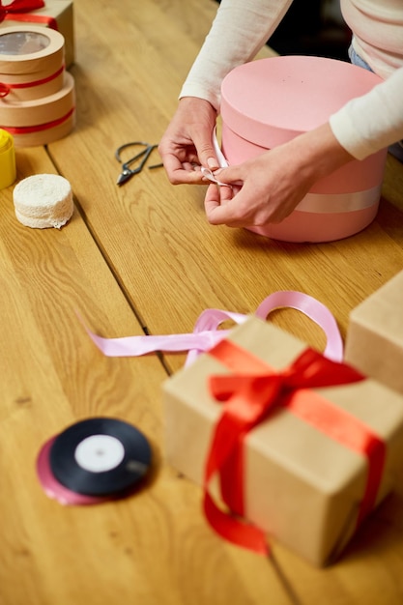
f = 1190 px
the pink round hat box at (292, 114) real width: 0.21 meters.
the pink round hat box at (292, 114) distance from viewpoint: 1.43 meters.
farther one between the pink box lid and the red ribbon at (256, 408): The pink box lid.
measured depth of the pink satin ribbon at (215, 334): 1.34 meters.
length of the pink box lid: 0.20 meters.
